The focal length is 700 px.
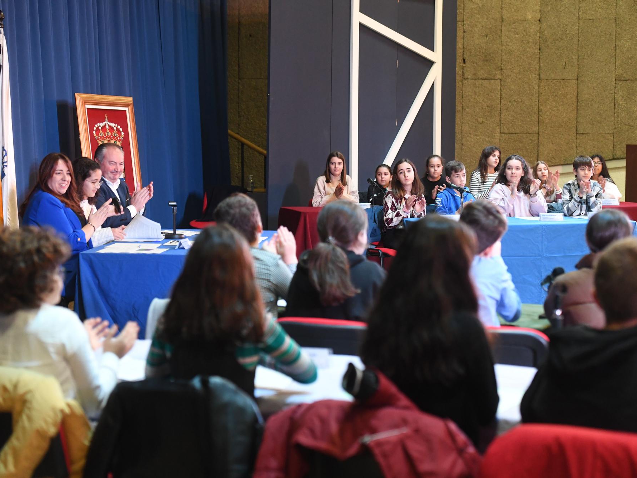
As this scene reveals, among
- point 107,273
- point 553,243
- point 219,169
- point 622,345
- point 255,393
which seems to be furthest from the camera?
point 219,169

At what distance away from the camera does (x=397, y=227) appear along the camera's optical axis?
5417 millimetres

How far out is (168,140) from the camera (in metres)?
7.21

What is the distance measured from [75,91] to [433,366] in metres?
4.95

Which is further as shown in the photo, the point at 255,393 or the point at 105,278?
the point at 105,278

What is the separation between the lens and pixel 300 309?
7.52ft

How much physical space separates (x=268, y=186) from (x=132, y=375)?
16.4ft

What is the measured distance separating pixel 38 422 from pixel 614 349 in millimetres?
1184

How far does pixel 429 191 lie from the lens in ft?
21.1

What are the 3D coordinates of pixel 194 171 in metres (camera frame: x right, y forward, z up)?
(-1.39, 7.77, 0.75)

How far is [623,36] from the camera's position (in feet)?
30.4

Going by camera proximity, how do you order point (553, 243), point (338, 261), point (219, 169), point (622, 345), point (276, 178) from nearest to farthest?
point (622, 345), point (338, 261), point (553, 243), point (276, 178), point (219, 169)

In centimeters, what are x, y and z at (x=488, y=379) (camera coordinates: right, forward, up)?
(36, 146, -30)

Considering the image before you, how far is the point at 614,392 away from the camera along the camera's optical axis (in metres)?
1.33

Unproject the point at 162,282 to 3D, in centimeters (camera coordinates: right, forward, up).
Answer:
(-83, 372, -23)

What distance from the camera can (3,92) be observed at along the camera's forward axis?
4432 mm

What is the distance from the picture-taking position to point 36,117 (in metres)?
5.17

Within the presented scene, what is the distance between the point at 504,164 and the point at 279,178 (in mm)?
2330

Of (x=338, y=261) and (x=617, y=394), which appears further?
(x=338, y=261)

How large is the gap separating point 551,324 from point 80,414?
1.57m

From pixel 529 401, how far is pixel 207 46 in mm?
7106

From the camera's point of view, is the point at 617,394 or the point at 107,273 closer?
the point at 617,394

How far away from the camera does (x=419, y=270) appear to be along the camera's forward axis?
150cm
